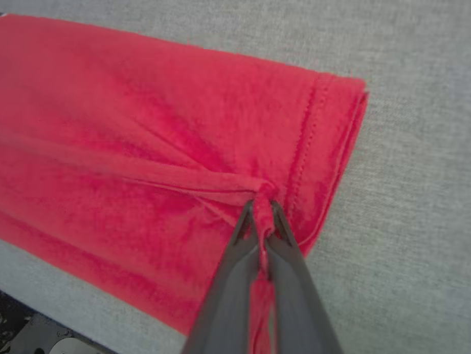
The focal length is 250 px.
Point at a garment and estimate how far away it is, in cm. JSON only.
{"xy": [110, 134], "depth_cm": 13.5}
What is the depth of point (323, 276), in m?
0.114
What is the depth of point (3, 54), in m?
0.158
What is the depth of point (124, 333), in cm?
14.1
